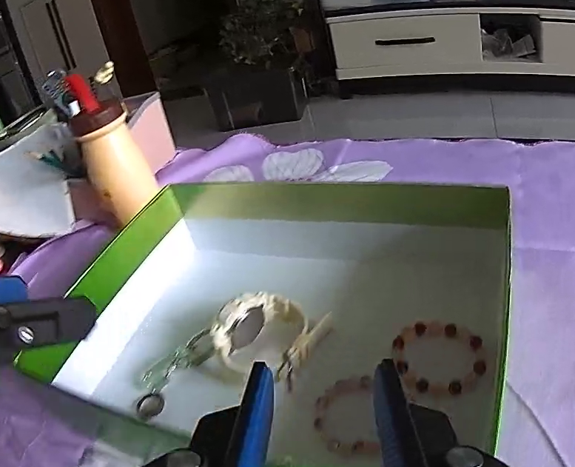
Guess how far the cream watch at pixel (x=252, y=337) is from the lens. 30.9 centimetres
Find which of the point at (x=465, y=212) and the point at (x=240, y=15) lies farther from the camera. the point at (x=240, y=15)
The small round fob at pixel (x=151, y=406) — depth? 28.5 centimetres
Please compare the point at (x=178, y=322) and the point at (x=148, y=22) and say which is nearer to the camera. the point at (x=178, y=322)
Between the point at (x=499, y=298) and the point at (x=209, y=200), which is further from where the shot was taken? the point at (x=209, y=200)
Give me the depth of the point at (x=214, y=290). 37.1 centimetres
